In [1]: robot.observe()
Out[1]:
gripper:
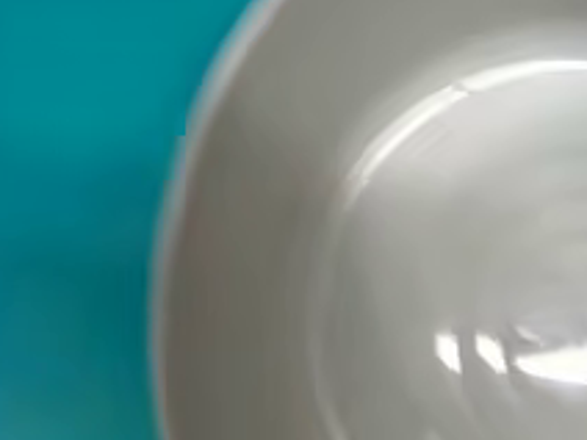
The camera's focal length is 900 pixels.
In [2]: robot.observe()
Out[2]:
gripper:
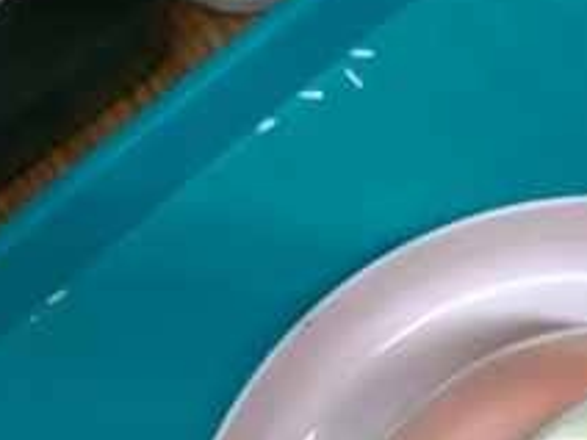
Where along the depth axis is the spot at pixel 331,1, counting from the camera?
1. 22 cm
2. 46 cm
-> 1
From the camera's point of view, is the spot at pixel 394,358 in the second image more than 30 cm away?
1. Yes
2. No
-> 2
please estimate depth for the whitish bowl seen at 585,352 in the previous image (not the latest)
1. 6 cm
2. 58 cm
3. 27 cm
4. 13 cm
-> 4
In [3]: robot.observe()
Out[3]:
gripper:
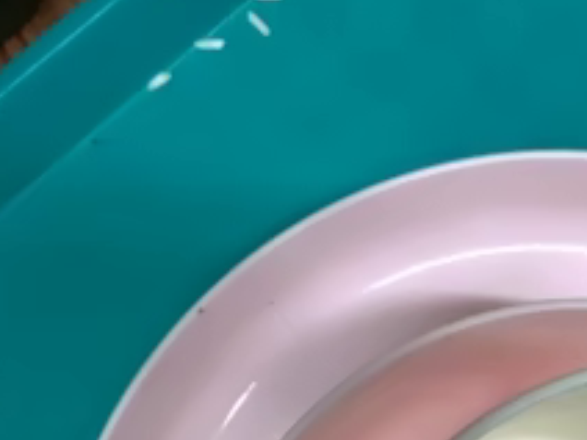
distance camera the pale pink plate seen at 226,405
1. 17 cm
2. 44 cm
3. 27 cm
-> 1
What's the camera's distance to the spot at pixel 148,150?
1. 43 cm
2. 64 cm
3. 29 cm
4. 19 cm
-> 4
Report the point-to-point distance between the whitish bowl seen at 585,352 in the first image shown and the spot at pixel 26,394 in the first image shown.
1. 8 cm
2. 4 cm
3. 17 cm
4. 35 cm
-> 1
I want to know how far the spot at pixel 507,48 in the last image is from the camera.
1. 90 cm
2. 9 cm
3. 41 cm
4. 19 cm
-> 4
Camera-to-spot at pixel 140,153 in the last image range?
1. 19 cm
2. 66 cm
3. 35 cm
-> 1
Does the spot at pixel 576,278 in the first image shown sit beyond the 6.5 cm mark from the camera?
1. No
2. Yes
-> 2
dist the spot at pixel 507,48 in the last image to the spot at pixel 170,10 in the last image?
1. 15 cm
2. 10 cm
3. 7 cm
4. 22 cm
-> 3
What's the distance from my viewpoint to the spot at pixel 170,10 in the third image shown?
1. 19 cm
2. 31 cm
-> 1
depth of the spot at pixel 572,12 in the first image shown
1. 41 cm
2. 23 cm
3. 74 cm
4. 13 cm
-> 4
